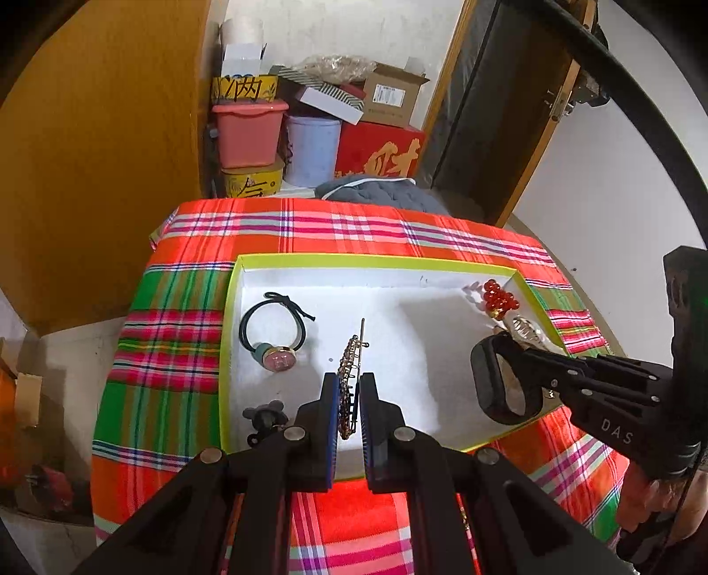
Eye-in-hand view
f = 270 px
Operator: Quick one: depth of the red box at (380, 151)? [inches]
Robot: Roughly 37.8 inches
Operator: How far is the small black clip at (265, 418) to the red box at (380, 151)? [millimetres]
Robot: Roughly 1093 millimetres
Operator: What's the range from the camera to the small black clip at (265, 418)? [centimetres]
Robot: Roughly 13.0 centimetres
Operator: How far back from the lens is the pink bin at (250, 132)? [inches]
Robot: Roughly 24.3 inches
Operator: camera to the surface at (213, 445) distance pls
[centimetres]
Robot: Roughly 12.8 centimetres
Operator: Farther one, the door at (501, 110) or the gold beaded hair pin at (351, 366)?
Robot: The door
